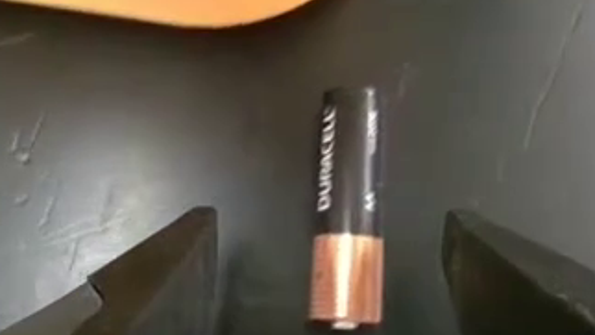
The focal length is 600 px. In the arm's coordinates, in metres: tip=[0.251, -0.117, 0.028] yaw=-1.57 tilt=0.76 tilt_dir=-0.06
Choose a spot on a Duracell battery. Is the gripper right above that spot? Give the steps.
Duracell battery: at (348, 204)
Going straight down, the gripper lands at: (319, 263)
Gap right in the picture ≈ 0.007 m
Gap up in the picture ≈ 0.013 m
Picture right, in the arm's axes = (cos(yaw), sin(yaw)) = (cos(-1.57), sin(-1.57)) = (0.001, -1.000)
Picture up, in the arm's axes = (-sin(yaw), cos(yaw)) = (1.000, 0.001)
Move = gap right × picture right + gap up × picture up = 0.007 × (0.001, -1.000) + 0.013 × (1.000, 0.001) = (0.013, -0.007) m
Goal = tip + move = (0.251, -0.117) + (0.013, -0.007) = (0.264, -0.124) m
Distance to move = √(0.013² + (-0.007)²) = 0.015 m
Lined up (within 0.02 m)? 0.015 < 0.02, so yes
